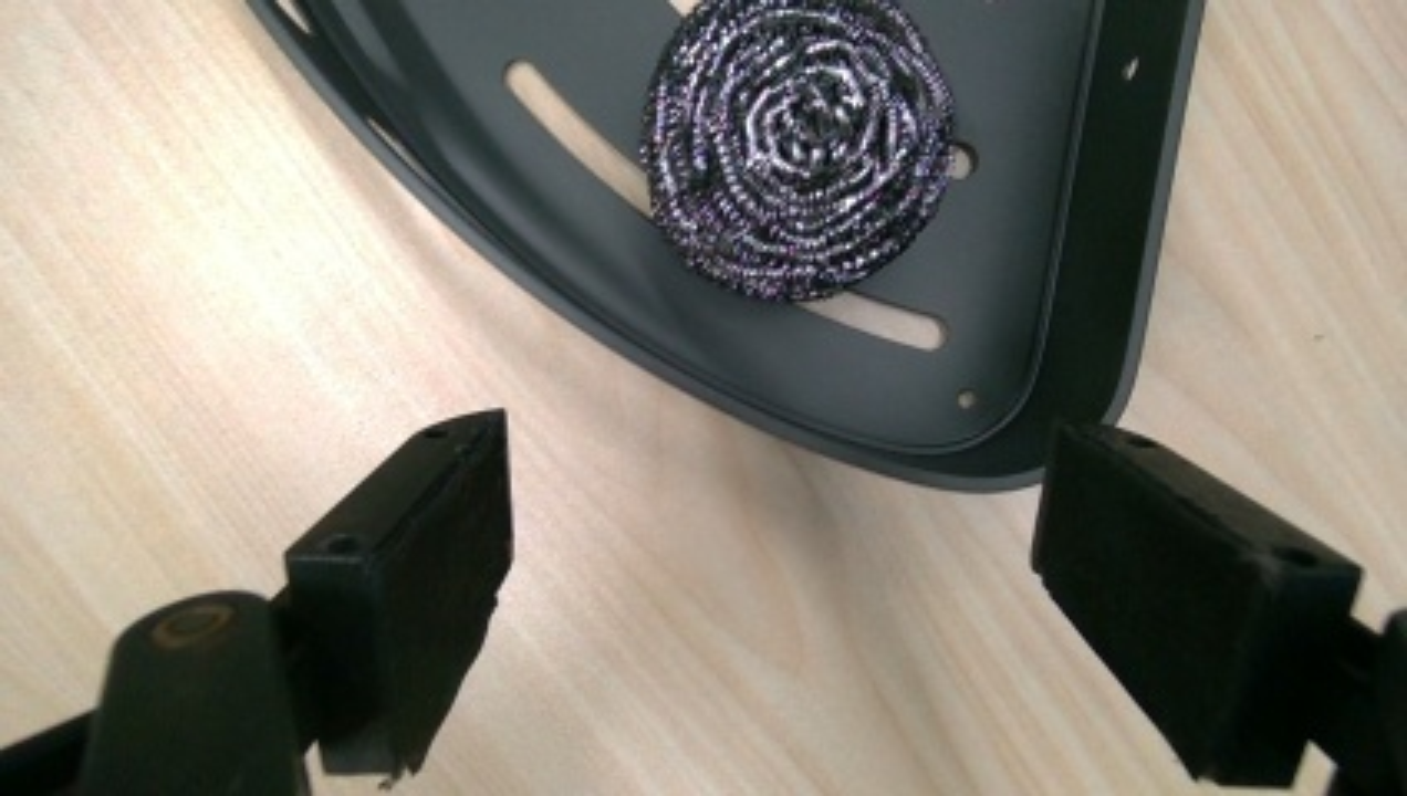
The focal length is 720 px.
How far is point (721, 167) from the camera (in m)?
0.132
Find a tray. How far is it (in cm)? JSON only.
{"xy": [1076, 250], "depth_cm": 15.9}
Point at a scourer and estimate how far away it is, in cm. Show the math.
Pixel: (801, 140)
Edges: (642, 150), (954, 150)
Size in pixels = 954 − 642 = 312 px
Actual size ≈ 5.8 cm
Depth = focal length × actual size / size in pixels = 720 × 5.8 / 312 = 13.4 cm
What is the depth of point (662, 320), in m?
0.169
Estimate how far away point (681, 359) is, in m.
0.170
